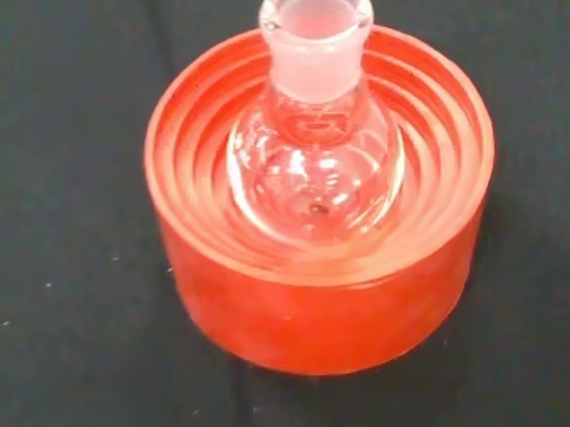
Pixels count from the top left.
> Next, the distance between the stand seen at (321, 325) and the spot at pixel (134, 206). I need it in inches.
approx. 3.6 inches
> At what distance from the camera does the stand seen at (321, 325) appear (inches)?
approx. 10.8 inches
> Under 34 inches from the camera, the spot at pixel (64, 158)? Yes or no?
yes
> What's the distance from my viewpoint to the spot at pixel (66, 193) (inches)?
approx. 13.3 inches
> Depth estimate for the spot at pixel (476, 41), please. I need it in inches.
approx. 14.7 inches
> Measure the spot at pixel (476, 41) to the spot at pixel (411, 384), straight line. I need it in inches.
approx. 5.5 inches
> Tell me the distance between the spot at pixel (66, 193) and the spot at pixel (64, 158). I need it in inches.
approx. 0.6 inches
